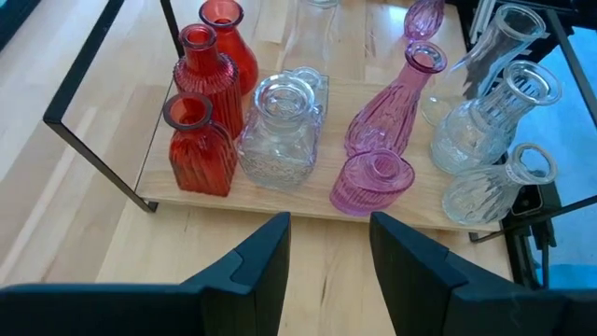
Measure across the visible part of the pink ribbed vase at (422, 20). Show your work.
Actual size ≈ 5.9 cm
Endpoints: (405, 20), (442, 20)
Apparent size = 442 − 405 = 37 px
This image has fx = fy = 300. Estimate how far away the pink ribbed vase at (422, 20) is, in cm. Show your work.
Distance from the camera = focal length × actual size / apparent size = 300 × 5.9 / 37 = 47.8 cm
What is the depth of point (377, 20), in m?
0.555
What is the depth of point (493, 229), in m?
0.346
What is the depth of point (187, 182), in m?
0.300
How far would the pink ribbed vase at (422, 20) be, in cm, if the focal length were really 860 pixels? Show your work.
Distance from the camera = focal length × actual size / apparent size = 860 × 5.9 / 37 = 137.1 cm
